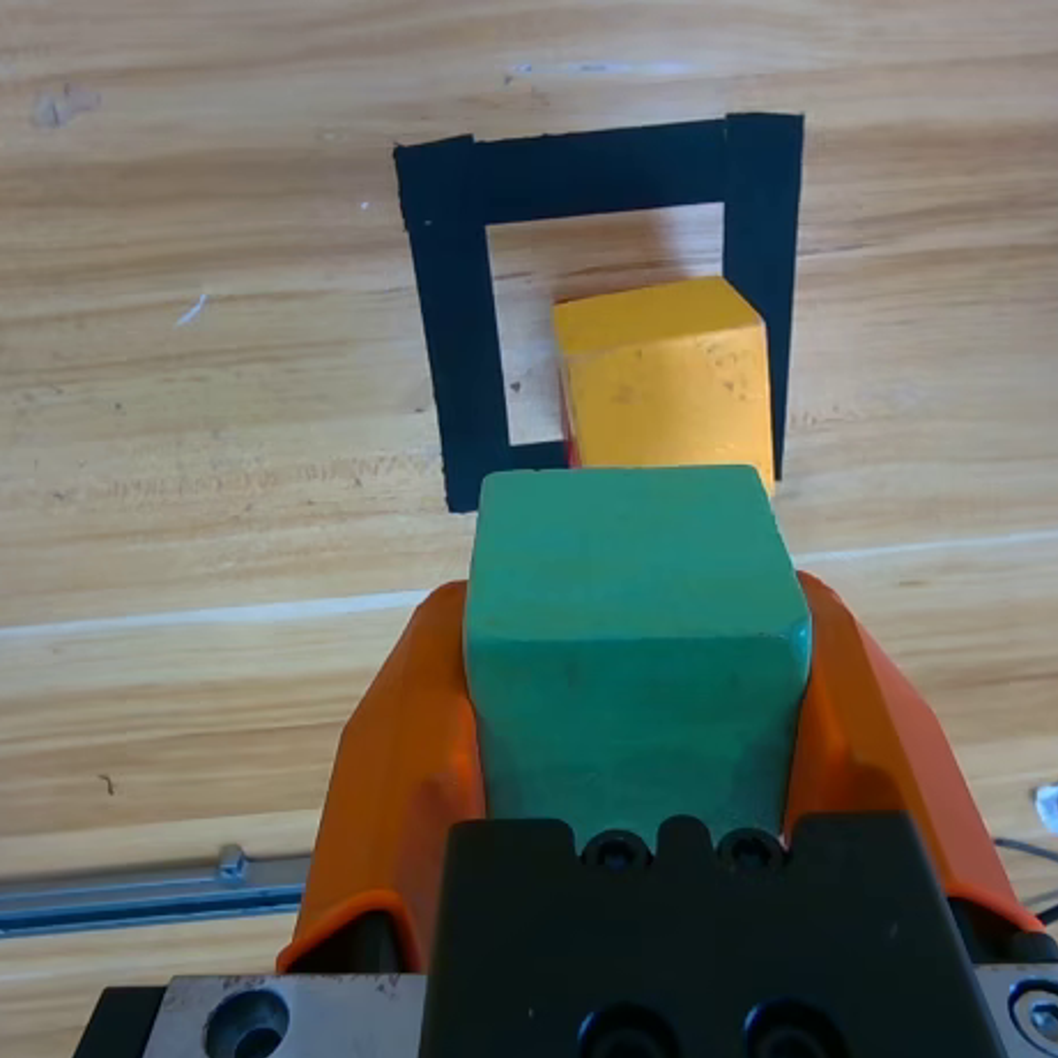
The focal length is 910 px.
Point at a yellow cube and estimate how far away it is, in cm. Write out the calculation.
Pixel: (665, 382)
Endpoints: (565, 398), (769, 382)
Span in pixels = sqrt((769 - 565)**2 + (398 - 382)**2) = 205 px
Real span ~ 4.0 cm
Distance from the camera = focal length * real span / span in pixels = 910 * 4.0 / 205 = 17.8 cm
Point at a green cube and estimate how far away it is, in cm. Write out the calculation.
Pixel: (631, 629)
Endpoints: (465, 661), (810, 650)
Span in pixels = sqrt((810 - 465)**2 + (661 - 650)**2) = 345 px
Real span ~ 4.0 cm
Distance from the camera = focal length * real span / span in pixels = 910 * 4.0 / 345 = 10.6 cm
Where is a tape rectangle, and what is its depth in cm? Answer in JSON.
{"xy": [447, 302], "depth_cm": 24.3}
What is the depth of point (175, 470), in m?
0.26
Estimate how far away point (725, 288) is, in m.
0.19
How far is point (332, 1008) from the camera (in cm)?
7.5
